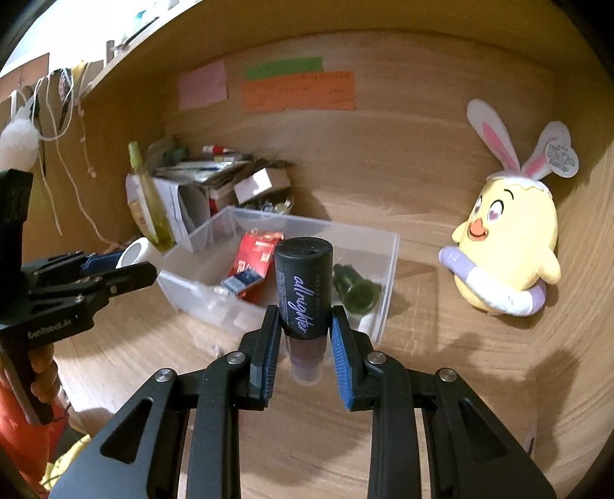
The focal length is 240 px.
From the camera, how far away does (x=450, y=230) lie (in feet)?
1.118

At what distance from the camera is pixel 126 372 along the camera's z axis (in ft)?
0.675

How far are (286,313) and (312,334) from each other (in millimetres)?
16

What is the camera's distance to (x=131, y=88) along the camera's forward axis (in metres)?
0.338

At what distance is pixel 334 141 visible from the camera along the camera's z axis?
347 mm

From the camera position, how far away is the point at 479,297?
0.196 m

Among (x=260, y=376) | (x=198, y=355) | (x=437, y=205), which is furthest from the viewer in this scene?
(x=437, y=205)

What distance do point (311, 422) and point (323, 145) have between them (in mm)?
379

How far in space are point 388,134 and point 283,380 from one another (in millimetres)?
351

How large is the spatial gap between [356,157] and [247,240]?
213mm

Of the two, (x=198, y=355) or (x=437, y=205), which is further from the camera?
(x=437, y=205)

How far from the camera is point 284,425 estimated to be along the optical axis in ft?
0.571

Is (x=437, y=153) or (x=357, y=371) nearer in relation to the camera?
(x=357, y=371)

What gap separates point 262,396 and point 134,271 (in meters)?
0.133

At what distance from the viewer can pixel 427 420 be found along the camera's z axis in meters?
0.057

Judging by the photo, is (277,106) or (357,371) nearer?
(357,371)

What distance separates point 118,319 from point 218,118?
411 millimetres

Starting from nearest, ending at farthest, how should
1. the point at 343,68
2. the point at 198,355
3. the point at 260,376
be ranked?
the point at 260,376 → the point at 198,355 → the point at 343,68

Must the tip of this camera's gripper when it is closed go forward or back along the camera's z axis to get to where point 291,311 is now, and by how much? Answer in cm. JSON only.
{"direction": "back", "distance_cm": 2.5}

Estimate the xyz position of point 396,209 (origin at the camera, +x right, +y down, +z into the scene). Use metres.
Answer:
(0.157, -0.076, 0.367)

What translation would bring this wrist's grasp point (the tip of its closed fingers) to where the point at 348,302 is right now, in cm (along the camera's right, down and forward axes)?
(4.8, 1.4, 11.6)

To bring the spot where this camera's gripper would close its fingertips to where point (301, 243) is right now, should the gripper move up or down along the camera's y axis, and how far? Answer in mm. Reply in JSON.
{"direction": "up", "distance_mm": 42}

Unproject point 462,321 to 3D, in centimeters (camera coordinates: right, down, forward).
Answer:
(20.3, 8.4, 24.2)

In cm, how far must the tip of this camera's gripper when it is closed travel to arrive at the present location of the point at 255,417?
13.4

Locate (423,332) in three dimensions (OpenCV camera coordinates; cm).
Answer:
(14.2, 9.1, 24.1)

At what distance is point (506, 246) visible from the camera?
0.592 ft

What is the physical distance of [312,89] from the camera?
30.7 centimetres
